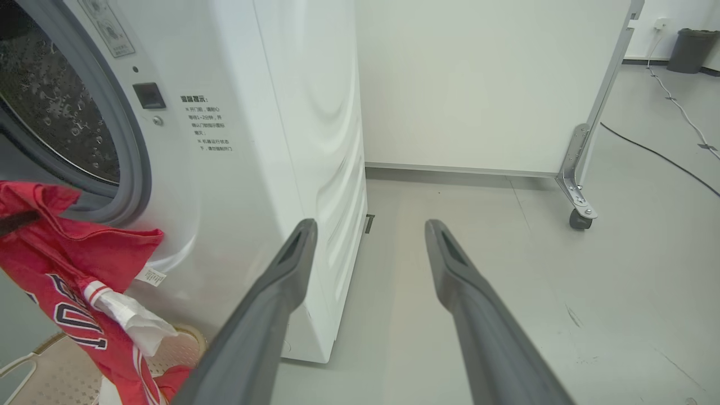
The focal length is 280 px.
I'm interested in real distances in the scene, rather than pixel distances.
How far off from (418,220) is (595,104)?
0.548 m

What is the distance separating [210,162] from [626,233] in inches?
38.61

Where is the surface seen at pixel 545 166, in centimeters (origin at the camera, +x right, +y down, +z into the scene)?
(56.9, -16.6, 82.1)

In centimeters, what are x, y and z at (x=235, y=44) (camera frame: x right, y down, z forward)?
(-8.6, -12.6, 19.5)

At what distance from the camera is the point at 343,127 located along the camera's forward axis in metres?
0.520

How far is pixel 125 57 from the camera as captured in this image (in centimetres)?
21.8

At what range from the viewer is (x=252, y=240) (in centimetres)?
30.0

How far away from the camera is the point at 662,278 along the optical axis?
1.942 ft

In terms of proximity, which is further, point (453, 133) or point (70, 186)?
point (453, 133)

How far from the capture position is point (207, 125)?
22.2cm

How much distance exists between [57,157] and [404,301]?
669 millimetres

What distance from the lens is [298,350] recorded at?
465 millimetres

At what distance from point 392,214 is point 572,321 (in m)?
0.510

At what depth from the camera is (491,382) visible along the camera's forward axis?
58 mm

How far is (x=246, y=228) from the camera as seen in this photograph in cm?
29.0

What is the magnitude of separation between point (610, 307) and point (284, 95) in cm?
72.9

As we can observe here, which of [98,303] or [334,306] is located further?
[334,306]

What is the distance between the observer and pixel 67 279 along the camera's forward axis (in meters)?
0.313

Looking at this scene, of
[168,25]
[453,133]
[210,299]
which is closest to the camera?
[168,25]

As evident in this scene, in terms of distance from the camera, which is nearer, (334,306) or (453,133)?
(334,306)

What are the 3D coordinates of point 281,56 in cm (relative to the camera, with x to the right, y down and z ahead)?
(-7.1, -15.6, 26.1)

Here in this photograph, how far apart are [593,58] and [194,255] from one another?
926mm

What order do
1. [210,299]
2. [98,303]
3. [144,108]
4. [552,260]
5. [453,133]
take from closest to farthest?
[144,108], [98,303], [210,299], [552,260], [453,133]
